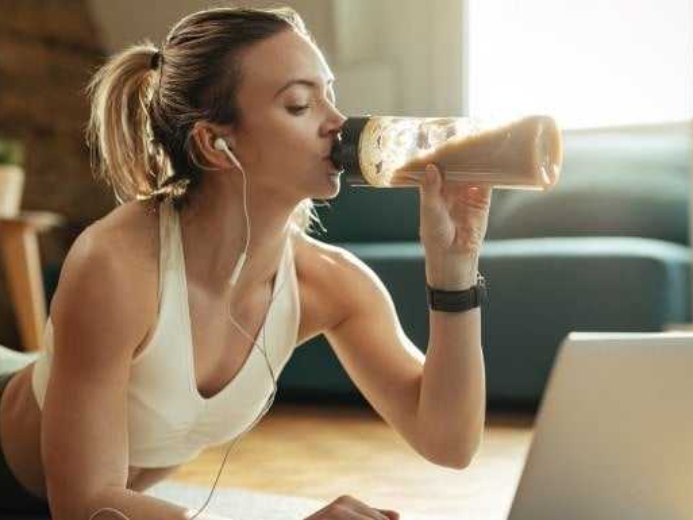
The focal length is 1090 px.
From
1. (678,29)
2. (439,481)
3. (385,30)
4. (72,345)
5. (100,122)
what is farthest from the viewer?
(385,30)

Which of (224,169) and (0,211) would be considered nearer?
(224,169)

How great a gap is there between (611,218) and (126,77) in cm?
216

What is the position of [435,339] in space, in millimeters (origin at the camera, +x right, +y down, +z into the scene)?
(90, 81, 1104)

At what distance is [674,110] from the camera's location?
3.26 meters

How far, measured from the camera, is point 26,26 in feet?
14.2

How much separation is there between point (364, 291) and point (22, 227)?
2399 mm

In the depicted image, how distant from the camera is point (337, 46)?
380 cm

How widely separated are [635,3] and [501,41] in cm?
43

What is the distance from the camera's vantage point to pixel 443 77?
359cm

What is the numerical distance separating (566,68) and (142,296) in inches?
99.2

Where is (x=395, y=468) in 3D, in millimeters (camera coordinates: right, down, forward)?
(86, 369, 1935)

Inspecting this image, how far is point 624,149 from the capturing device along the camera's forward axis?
10.5ft

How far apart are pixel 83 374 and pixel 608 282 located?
69.2 inches

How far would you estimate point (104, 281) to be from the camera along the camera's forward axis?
40.6 inches

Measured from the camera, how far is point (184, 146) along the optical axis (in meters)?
1.12

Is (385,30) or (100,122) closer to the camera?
(100,122)

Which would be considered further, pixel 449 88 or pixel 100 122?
pixel 449 88

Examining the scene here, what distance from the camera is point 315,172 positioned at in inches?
40.5

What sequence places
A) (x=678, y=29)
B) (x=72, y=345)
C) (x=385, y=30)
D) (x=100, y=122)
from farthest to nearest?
(x=385, y=30), (x=678, y=29), (x=100, y=122), (x=72, y=345)

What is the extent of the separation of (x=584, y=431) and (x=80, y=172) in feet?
12.7

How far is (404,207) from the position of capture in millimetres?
3321

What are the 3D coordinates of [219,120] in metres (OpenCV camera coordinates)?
(-0.12, -0.14, 1.07)
